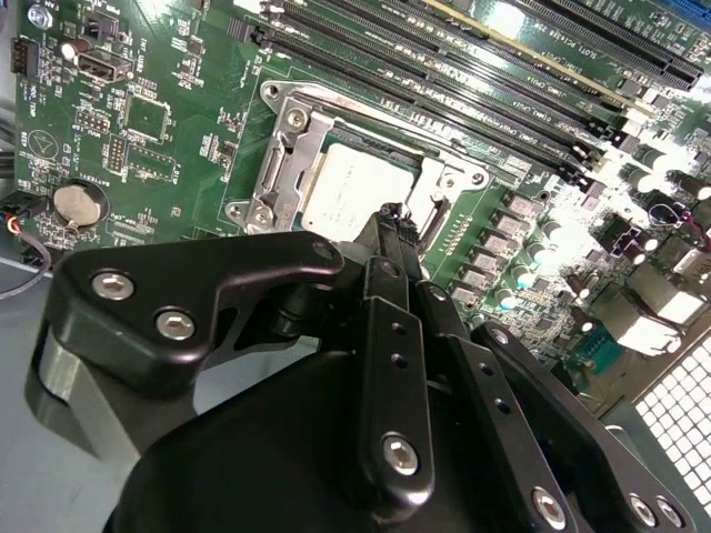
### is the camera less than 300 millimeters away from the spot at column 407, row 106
yes

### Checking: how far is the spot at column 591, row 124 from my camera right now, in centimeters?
17.7 centimeters

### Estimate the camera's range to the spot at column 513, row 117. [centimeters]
17.7 centimeters

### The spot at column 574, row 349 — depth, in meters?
0.243 meters

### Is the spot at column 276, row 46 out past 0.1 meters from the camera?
yes

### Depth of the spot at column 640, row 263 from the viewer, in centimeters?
21.5 centimeters

